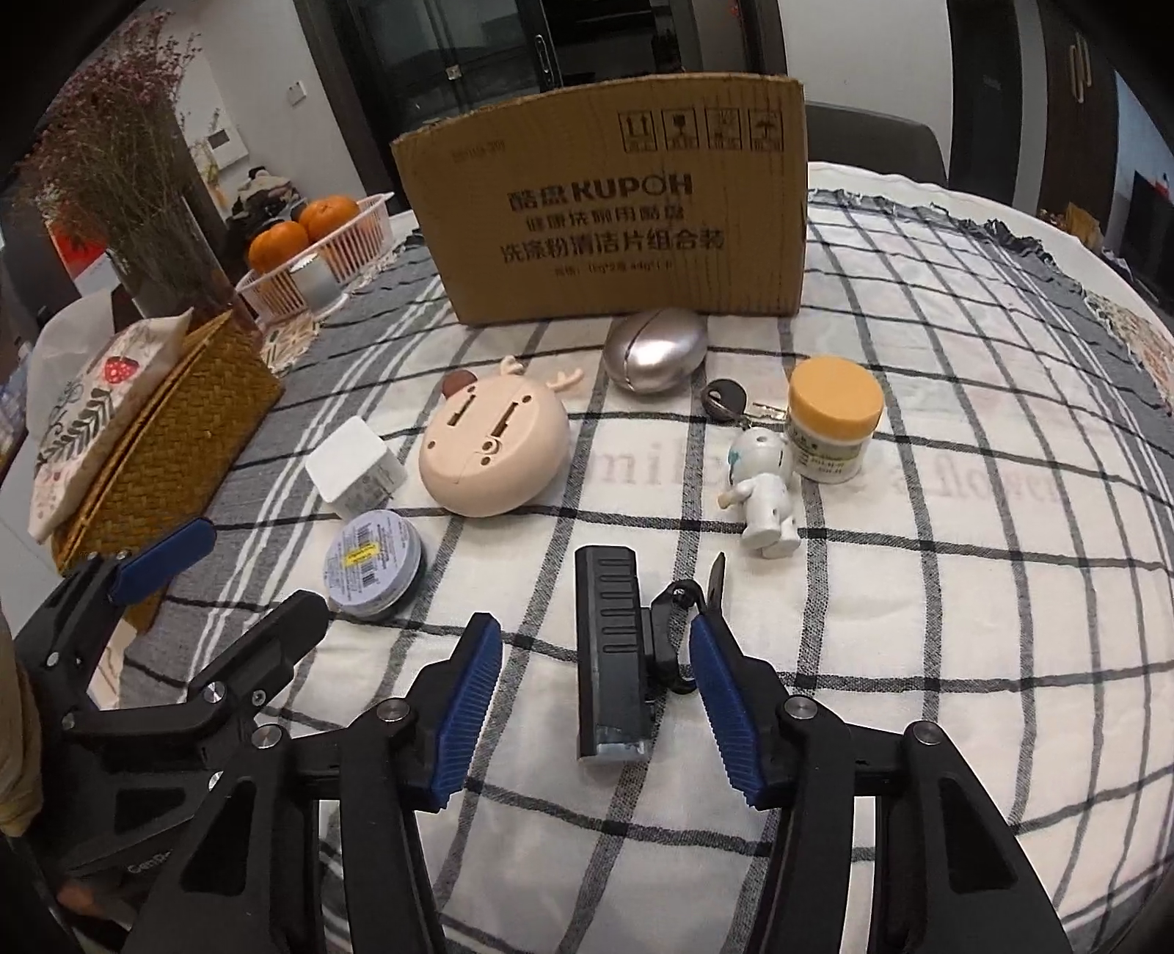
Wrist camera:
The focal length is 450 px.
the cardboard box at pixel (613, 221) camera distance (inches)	8
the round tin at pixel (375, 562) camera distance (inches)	7
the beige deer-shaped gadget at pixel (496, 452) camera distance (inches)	7
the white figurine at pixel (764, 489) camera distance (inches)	6
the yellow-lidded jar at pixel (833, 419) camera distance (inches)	6
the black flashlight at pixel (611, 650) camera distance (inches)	5
